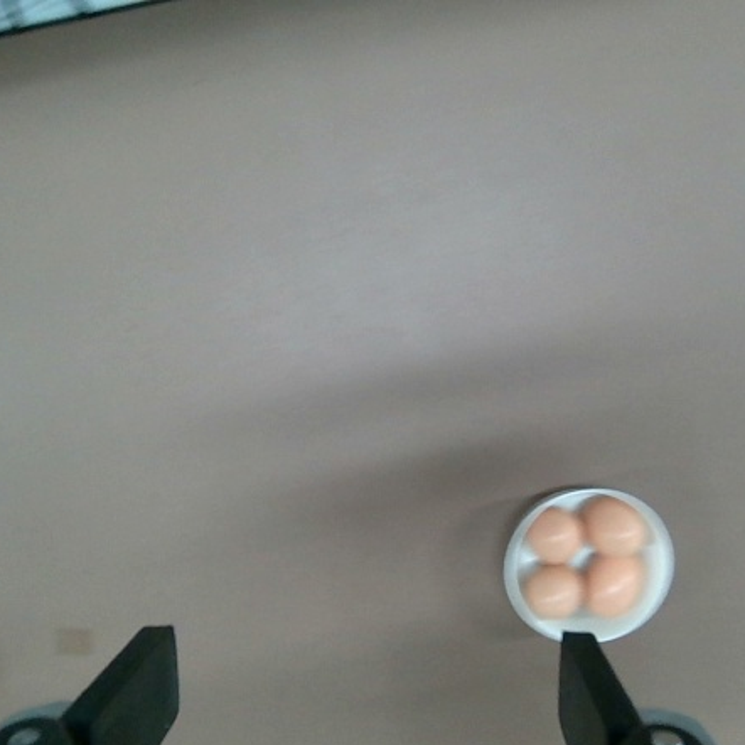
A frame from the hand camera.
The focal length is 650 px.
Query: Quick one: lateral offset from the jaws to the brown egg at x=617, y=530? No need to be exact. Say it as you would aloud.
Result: sixteen centimetres to the right
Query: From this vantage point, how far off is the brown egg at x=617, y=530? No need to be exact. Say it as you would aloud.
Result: forty-seven centimetres
